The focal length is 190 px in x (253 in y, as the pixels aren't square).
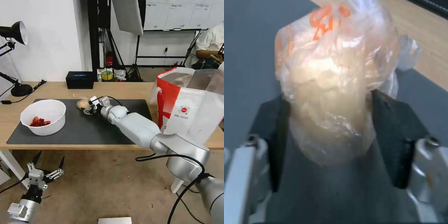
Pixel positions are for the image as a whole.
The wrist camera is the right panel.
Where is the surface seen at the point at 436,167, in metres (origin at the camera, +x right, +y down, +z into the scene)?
(0.038, 0.016, 0.075)

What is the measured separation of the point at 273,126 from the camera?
86 millimetres

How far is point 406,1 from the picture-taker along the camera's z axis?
0.984 feet

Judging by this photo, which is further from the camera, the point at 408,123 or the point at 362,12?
the point at 362,12

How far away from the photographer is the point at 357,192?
0.395 feet

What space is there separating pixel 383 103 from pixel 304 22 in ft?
0.202

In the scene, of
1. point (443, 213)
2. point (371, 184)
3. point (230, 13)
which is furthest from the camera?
point (230, 13)

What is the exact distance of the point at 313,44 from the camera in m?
0.108

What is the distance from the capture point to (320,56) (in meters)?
0.104

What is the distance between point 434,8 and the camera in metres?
0.287

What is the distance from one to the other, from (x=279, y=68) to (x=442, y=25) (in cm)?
25.0

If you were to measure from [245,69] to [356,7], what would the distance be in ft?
0.363

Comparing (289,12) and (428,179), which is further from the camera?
(289,12)

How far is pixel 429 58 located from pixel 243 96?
0.645 feet

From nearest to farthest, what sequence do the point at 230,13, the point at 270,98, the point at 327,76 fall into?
the point at 327,76, the point at 270,98, the point at 230,13

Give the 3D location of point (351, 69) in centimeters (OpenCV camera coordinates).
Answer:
(0.9, -1.8, 10.7)

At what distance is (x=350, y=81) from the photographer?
0.350 ft

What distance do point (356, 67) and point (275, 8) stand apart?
17.8 cm

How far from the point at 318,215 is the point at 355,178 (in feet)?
0.100

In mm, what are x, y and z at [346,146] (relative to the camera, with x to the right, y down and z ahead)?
(6, 16, 115)

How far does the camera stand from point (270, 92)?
154 millimetres

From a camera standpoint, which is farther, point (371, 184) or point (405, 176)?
point (371, 184)

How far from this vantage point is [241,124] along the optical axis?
0.134 m
